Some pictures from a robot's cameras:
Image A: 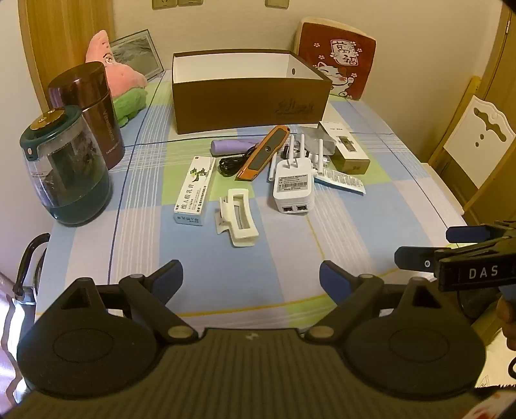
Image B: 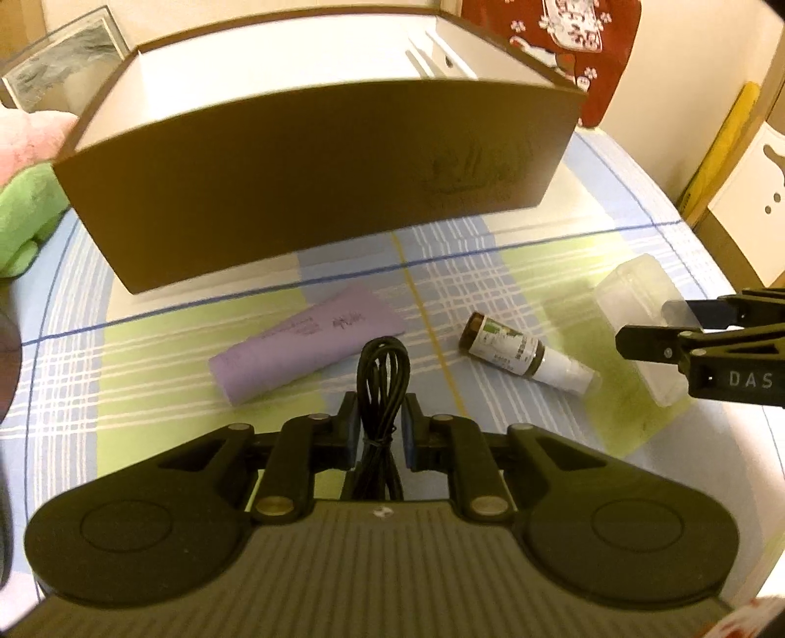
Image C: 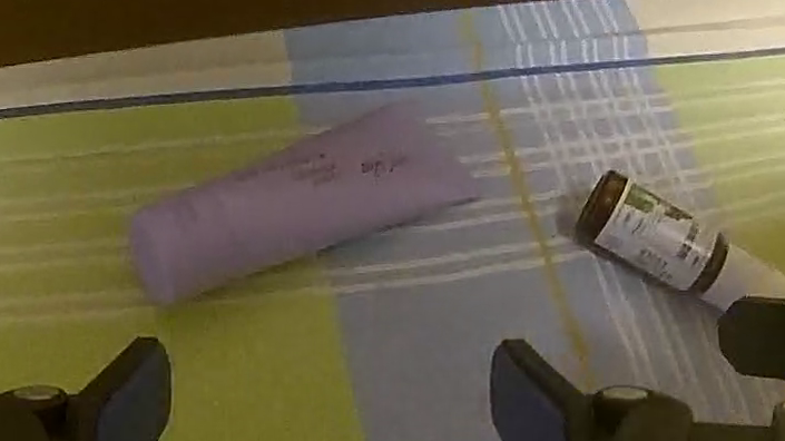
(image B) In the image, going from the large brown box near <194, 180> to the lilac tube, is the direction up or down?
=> Down.
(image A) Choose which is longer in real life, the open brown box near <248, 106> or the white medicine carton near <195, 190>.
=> The open brown box.
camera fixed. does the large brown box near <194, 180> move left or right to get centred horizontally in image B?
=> Right.
